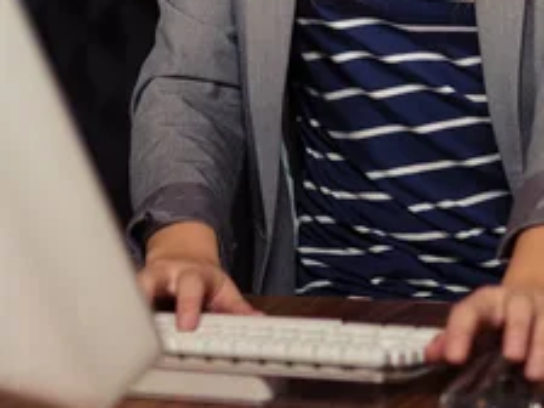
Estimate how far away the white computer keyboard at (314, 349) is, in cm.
246.7
